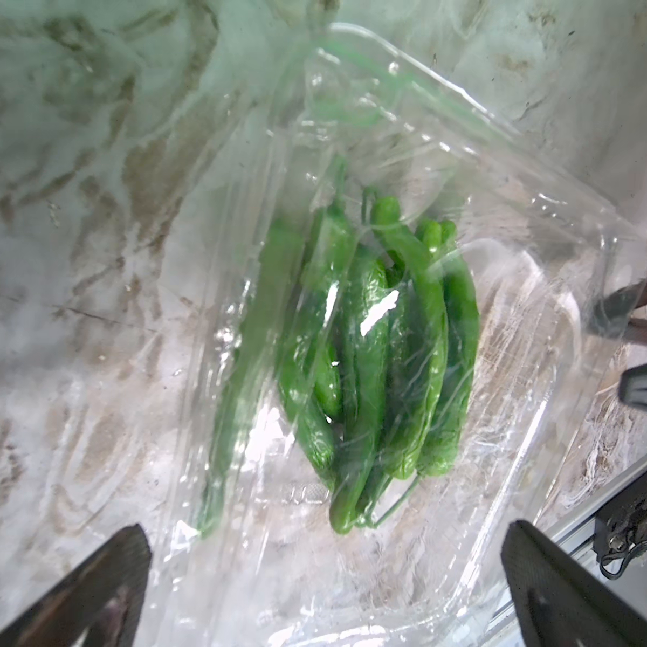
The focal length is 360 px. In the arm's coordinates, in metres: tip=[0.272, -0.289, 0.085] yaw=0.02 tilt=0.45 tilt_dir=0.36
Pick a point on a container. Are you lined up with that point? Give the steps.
Container: pixel (264, 578)
Spot straight below the gripper: (260, 410)
Gap right in the image ~ -0.003 m
Gap up in the image ~ -0.092 m
Image right, in the arm's axes = (cos(yaw), sin(yaw)) = (cos(0.02), sin(0.02)) = (1.000, 0.020)
Image up, in the arm's axes = (-sin(yaw), cos(yaw)) = (-0.020, 1.000)
Move = gap right * image right + gap up * image up = -0.003 * (1.000, 0.020) + (-0.092) * (-0.020, 1.000) = (-0.001, -0.092) m
New position = tip + move = (0.272, -0.289) + (-0.001, -0.092) = (0.271, -0.381) m
Length of the move = sqrt((-0.001)**2 + (-0.092)**2) = 0.092 m
Lined up (within 0.02 m)? 0.092 >= 0.02, so no
